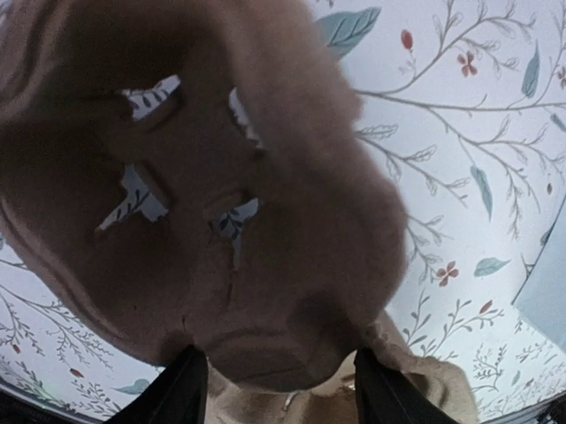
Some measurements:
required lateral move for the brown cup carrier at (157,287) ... left
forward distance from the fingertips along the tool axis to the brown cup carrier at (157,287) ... 15 millimetres
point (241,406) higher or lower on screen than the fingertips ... lower
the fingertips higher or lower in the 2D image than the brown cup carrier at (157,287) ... lower
